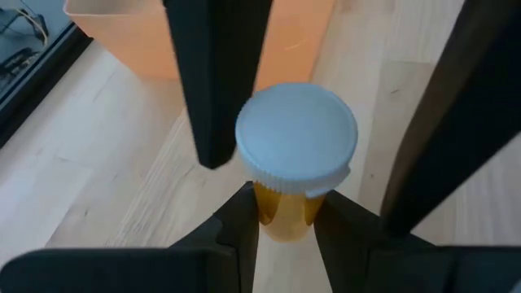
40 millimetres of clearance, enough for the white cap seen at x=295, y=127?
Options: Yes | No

Yes

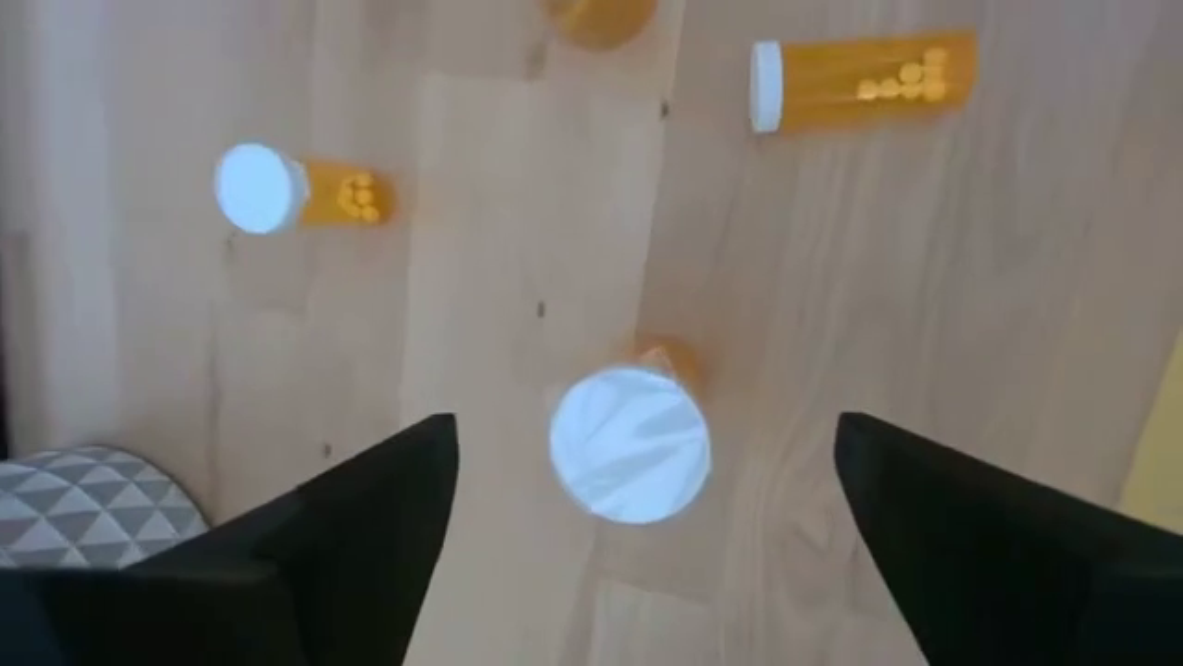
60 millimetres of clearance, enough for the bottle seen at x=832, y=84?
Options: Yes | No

Yes

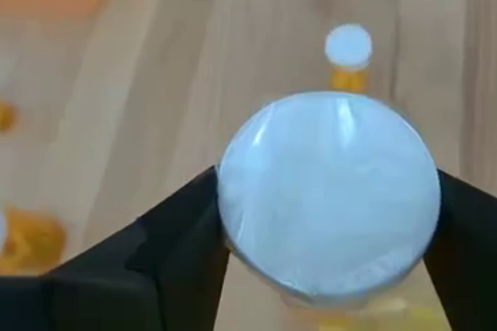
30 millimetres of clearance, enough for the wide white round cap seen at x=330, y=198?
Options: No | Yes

No

